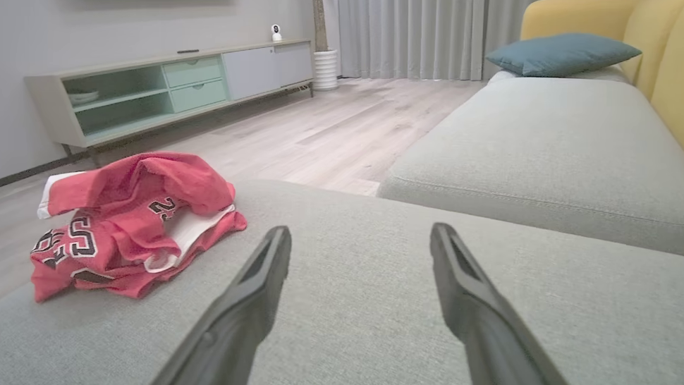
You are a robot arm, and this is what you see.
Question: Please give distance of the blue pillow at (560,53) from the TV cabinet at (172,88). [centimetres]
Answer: About 210.1 centimetres, straight-line.

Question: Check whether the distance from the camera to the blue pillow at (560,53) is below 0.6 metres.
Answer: no

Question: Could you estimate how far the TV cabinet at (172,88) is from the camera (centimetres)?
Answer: I'd estimate 219.0 centimetres.

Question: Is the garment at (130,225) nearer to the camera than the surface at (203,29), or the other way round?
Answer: The garment at (130,225), I think.

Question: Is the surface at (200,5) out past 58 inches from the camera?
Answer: yes

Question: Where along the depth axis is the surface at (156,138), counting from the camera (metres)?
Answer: Roughly 2.416 metres.

